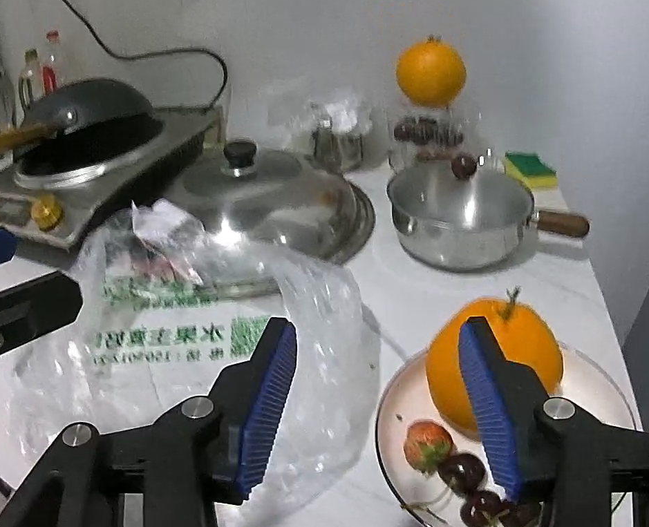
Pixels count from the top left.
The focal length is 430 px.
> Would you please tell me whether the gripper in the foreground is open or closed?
The gripper is open.
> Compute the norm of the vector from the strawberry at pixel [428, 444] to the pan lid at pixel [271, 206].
Just about 12.5 inches.
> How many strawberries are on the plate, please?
There is one strawberry on the plate.
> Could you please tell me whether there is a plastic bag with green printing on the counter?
Yes, there is.
